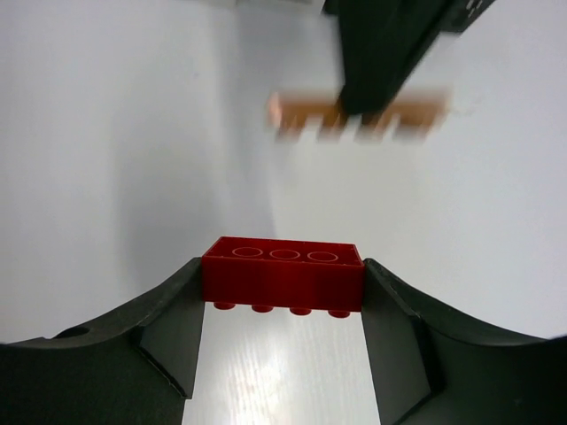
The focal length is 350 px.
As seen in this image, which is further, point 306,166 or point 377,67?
point 306,166

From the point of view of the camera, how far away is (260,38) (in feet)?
1.147

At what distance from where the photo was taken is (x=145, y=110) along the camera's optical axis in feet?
1.025

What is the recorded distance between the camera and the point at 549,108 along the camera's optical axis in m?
0.411

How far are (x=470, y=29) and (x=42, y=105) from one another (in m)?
0.460

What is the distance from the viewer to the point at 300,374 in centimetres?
29.8

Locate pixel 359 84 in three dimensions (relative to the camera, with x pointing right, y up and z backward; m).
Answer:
(0.023, 0.043, -0.113)

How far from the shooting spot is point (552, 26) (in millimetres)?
438

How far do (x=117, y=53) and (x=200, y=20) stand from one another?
8.6 centimetres

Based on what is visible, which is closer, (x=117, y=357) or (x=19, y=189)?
(x=117, y=357)

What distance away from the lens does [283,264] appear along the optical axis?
0.133 metres

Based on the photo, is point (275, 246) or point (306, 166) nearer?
point (275, 246)

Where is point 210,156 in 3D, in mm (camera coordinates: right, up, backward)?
(-72, 55, -316)

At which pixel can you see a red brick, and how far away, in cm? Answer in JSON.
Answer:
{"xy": [283, 274], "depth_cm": 13.4}

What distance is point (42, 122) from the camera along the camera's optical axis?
0.961ft

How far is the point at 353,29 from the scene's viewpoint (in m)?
0.107

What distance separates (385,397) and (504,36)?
0.474 meters

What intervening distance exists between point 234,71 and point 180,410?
0.306 m
